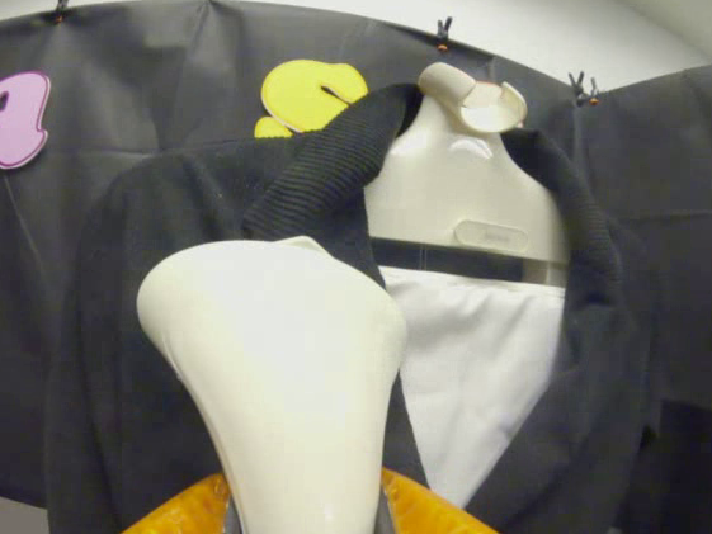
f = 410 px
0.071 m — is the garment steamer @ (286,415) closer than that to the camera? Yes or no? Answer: No.
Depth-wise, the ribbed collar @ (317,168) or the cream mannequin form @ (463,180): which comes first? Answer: The ribbed collar.
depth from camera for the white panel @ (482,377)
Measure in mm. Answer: 197 mm.
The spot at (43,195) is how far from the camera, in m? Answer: 0.499 m.
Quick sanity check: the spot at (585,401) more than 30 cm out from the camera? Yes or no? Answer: No.
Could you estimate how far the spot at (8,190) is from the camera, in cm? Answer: 47.5 cm.
